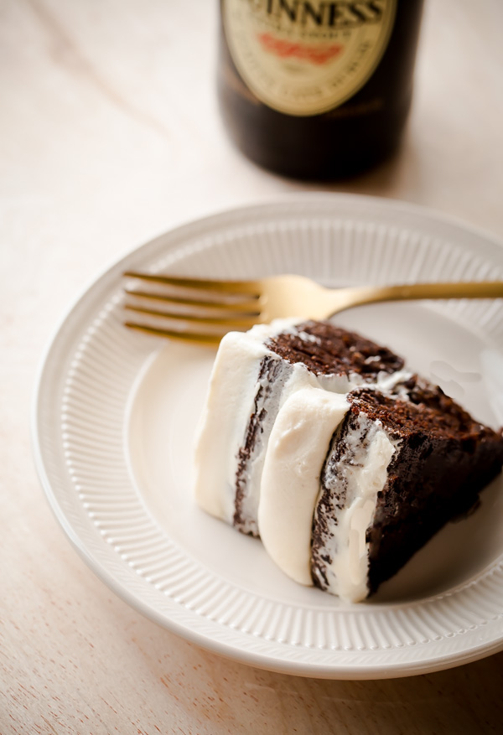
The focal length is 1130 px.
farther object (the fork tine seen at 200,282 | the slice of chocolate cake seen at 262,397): fork tine
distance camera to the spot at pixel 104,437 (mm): 326
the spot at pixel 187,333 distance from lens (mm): 353
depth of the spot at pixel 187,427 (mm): 338
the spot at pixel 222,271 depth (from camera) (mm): 373
